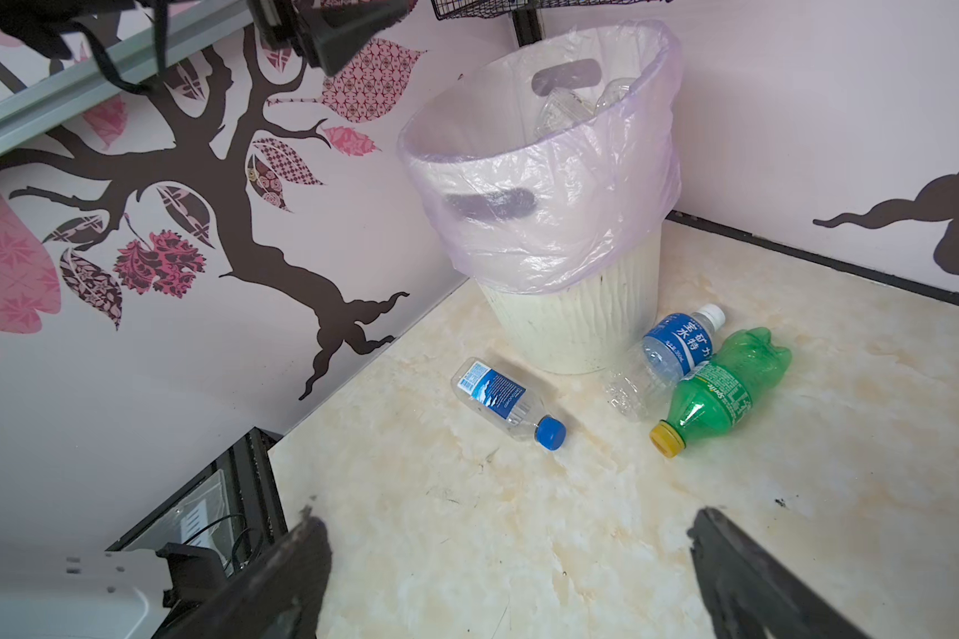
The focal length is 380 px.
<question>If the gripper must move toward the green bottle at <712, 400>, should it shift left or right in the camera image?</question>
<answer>Right.</answer>
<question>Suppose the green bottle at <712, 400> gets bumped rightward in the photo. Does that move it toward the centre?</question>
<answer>No.</answer>
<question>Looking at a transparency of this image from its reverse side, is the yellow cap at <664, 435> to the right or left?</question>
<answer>Left.</answer>
